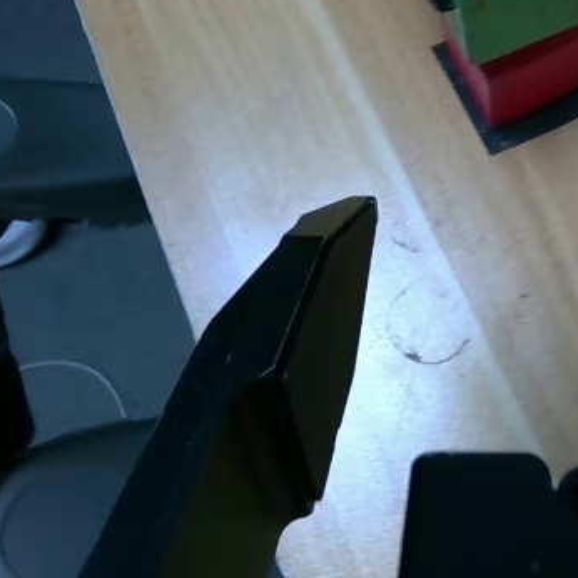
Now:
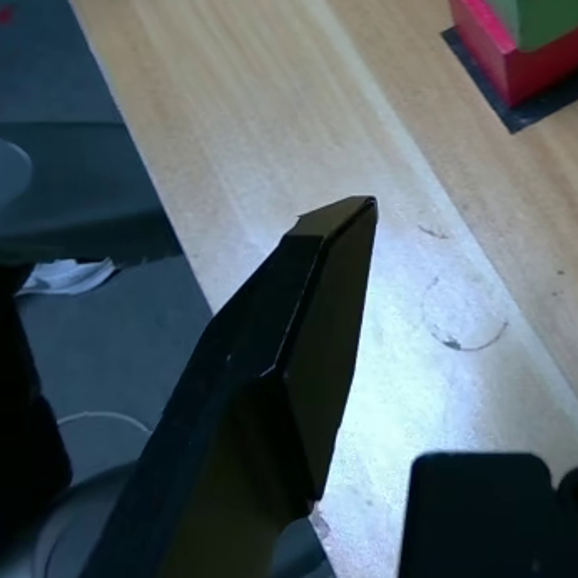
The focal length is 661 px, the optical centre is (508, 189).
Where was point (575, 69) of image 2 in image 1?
[558, 97]
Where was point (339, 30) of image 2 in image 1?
[332, 34]
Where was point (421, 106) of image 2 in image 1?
[405, 118]
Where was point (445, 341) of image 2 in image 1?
[405, 353]
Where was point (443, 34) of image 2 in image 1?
[433, 48]
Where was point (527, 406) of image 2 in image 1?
[478, 422]
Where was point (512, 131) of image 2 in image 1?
[491, 152]
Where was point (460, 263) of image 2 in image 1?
[428, 277]
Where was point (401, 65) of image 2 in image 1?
[390, 75]
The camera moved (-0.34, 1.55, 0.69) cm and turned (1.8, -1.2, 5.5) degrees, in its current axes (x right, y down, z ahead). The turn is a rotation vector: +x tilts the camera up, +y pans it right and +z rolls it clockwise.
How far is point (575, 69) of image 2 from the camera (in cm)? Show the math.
In image 1: (558, 97)
Lens distortion: small
Corrected for the turn = (558, 97) rotated by (-1.8, 1.2, -5.5) degrees = (564, 113)
Disparity in y = 113 - 69 = 44 px
Pixels from centre = 113 - 189 = -76 px
Depth = (focal length * move down - pixels from centre * move ahead) / disparity = (661 * 1.55 - (-76) * 0.69) / 44 = (1024.55 - (-52.44)) / 44 = 1076.99 / 44 = 24.5 cm
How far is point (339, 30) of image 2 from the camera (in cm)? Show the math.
In image 1: (332, 34)
Lens distortion: small
Corrected for the turn = (332, 34) rotated by (-1.8, 1.2, -5.5) degrees = (335, 73)
Disparity in y = 73 - 30 = 43 px
Pixels from centre = 73 - 189 = -116 px
Depth = (focal length * move down - pixels from centre * move ahead) / disparity = (661 * 1.55 - (-116) * 0.69) / 43 = (1024.55 - (-80.04)) / 43 = 1104.59 / 43 = 25.7 cm
